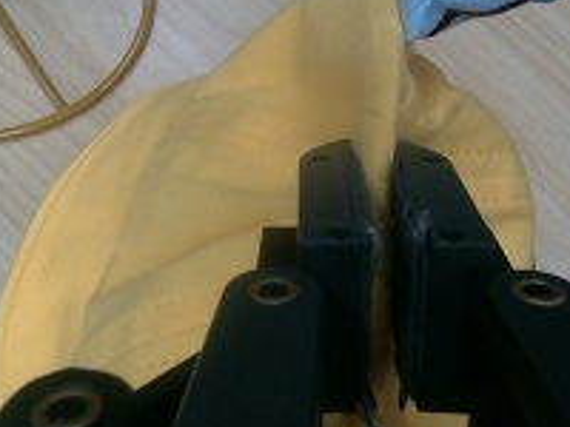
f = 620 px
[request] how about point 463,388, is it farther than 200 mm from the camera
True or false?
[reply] false
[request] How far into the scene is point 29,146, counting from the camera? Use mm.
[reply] 287 mm
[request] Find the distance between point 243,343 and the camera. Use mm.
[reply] 64 mm
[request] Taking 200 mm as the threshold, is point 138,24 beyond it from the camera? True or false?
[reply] true
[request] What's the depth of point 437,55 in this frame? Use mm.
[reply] 333 mm
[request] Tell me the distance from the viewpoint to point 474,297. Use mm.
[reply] 77 mm
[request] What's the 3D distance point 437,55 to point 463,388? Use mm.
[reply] 282 mm
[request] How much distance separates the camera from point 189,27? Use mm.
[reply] 316 mm
